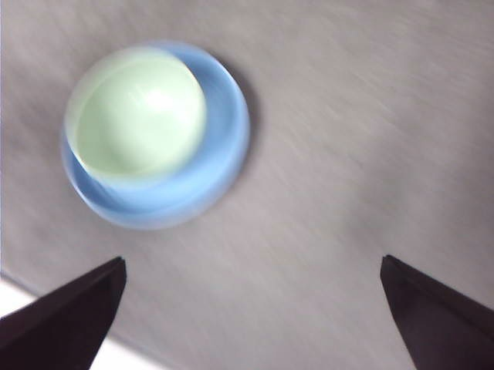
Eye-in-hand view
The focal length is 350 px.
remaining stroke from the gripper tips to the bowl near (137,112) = 29.2 cm.
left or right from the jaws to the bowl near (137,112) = Left.
